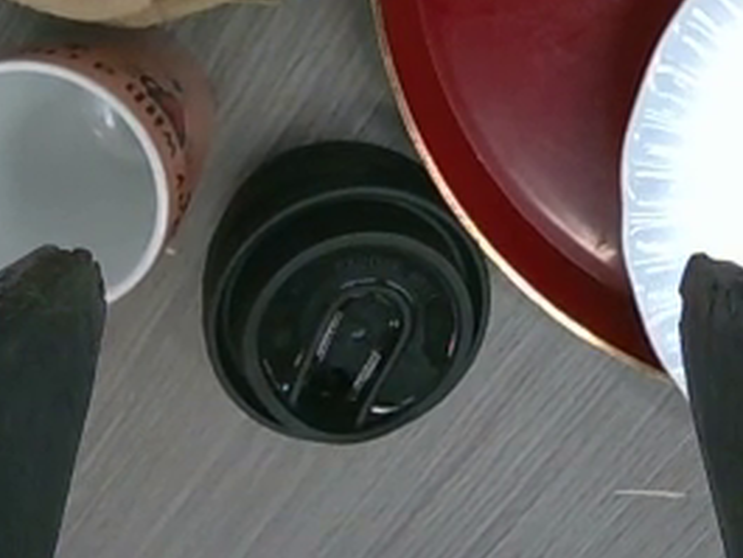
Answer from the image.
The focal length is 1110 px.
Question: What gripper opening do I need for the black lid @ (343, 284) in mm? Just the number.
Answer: 85

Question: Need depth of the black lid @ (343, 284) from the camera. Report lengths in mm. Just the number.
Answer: 320

